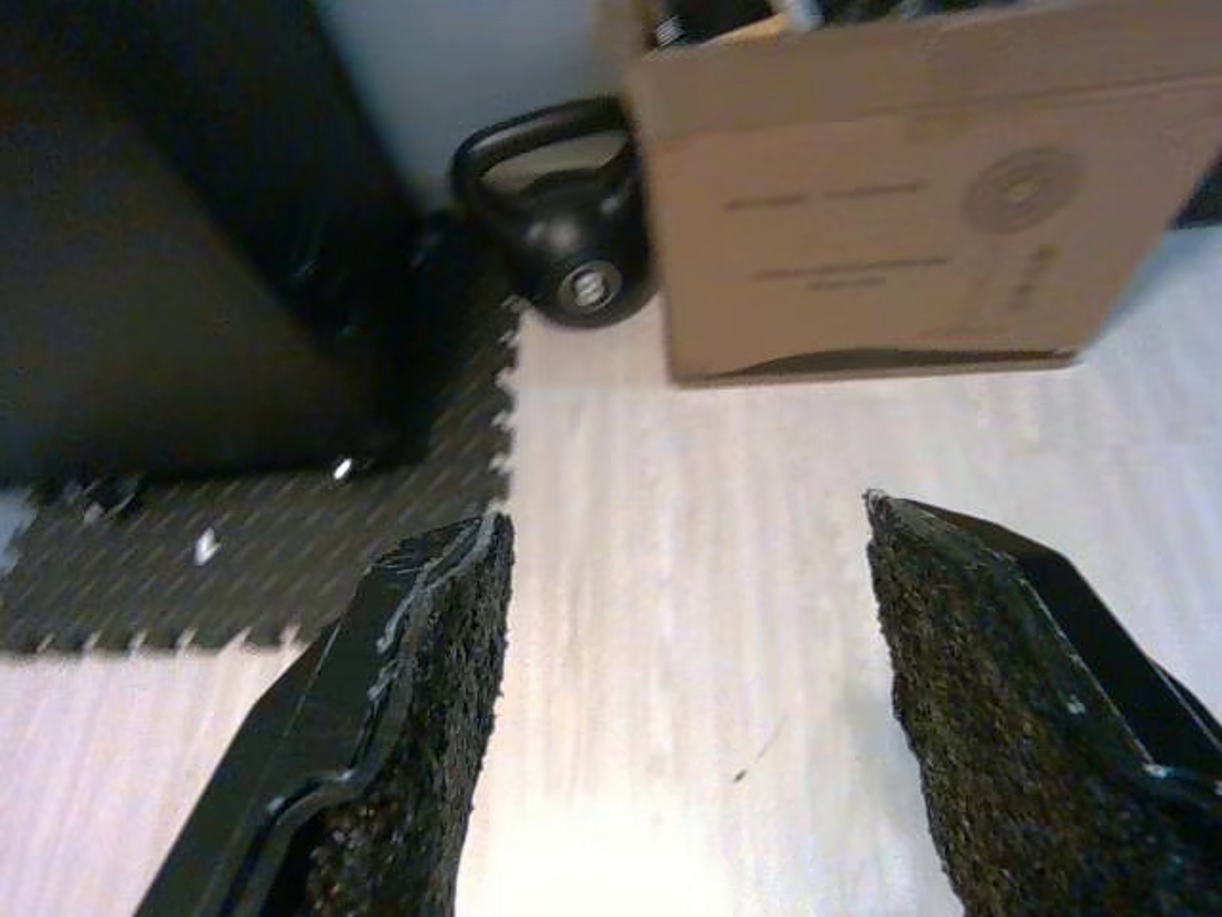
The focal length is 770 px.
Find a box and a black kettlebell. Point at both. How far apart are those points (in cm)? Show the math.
Box: pixel (879, 191), depth ≈ 60.4 cm
Black kettlebell: pixel (575, 237), depth ≈ 83.5 cm
Difference across the image ≈ 25.2 cm
Depth difference = 83.5 - 60.4 = 23.1 cm
Total distance = √(difference across the image² + depth difference²) = √(25.2² + 23.1²) = 34.2 cm
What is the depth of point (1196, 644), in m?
0.660
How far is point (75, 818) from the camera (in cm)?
73.2
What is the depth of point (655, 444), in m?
0.825
